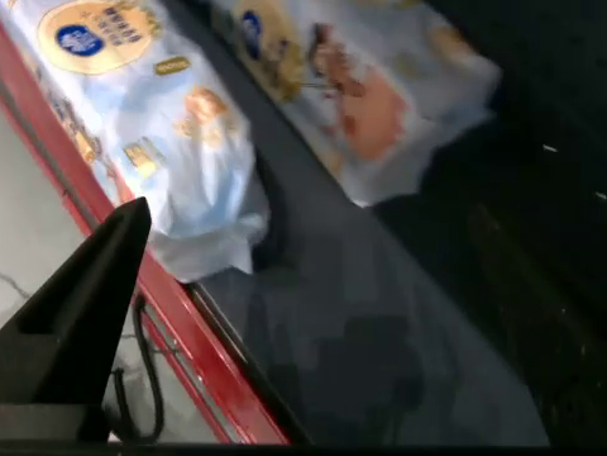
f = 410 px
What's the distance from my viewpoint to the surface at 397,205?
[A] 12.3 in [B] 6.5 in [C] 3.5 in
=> A
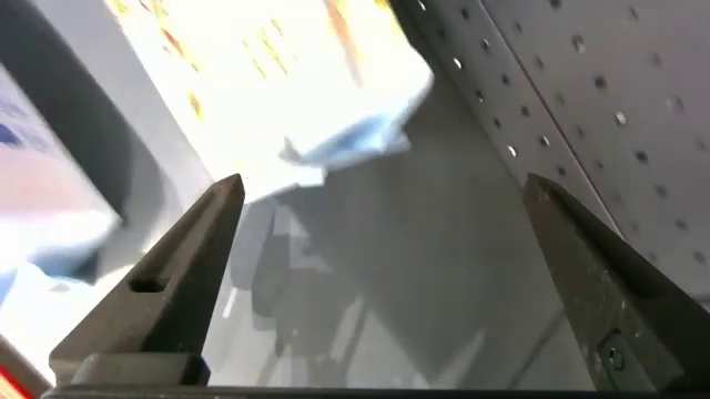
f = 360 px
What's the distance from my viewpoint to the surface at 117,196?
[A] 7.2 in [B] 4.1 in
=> A
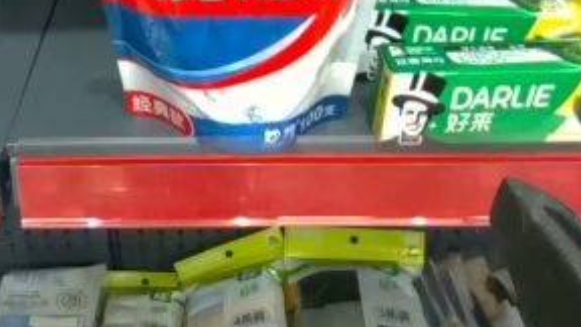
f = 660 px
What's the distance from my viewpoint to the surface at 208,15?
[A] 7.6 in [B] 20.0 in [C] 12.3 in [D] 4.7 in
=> C
